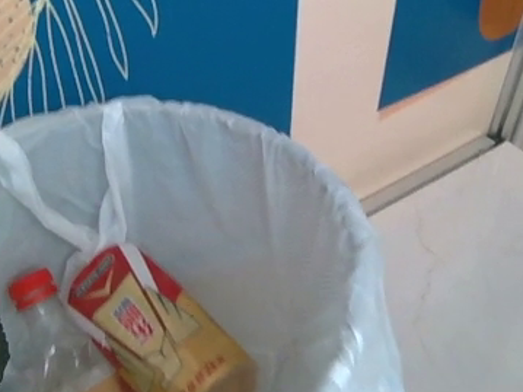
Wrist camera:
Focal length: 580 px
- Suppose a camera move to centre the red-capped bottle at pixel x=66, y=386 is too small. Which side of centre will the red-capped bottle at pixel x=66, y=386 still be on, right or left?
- Left
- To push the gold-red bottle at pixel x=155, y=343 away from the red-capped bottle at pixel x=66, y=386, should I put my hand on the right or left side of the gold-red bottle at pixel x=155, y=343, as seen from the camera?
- Left
